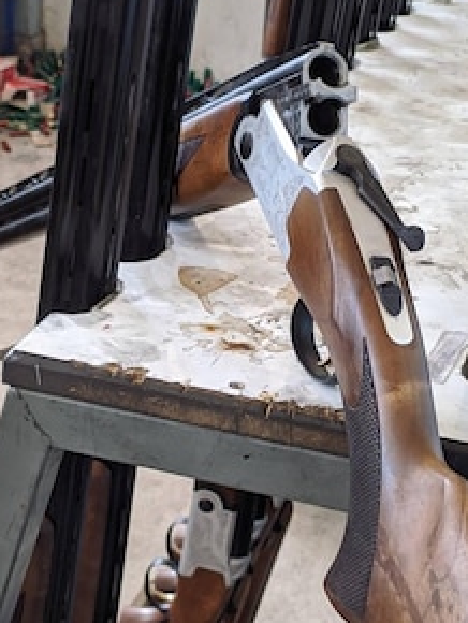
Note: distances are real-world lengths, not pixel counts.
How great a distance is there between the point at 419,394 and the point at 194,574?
0.61m

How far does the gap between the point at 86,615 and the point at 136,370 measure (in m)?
0.28

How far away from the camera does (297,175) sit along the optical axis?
700mm

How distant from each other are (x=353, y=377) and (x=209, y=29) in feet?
12.3

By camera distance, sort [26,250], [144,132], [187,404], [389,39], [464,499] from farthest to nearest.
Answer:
[26,250]
[389,39]
[144,132]
[187,404]
[464,499]

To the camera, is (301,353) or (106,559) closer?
(301,353)

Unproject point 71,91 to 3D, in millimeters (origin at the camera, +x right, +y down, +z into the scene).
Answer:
(-97, -132, 791)

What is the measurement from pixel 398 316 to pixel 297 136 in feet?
0.55

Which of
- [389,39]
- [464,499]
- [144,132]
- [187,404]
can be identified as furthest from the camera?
[389,39]

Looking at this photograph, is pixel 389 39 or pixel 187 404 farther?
pixel 389 39

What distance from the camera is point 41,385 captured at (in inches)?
28.6

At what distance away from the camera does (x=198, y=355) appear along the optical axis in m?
0.74

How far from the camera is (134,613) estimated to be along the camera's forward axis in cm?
128

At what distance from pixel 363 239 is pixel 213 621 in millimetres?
672

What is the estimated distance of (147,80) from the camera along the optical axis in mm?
839

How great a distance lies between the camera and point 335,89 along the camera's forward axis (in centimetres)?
76

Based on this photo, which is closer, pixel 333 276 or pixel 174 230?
pixel 333 276

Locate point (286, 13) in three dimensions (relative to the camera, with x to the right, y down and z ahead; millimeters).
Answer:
(69, -387, 1714)

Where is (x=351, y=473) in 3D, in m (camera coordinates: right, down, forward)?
(0.06, 0.08, 0.65)

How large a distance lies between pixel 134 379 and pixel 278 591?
4.61ft

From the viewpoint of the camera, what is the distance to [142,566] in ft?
6.86

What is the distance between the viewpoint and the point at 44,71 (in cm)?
444

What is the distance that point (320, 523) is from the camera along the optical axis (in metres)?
2.25
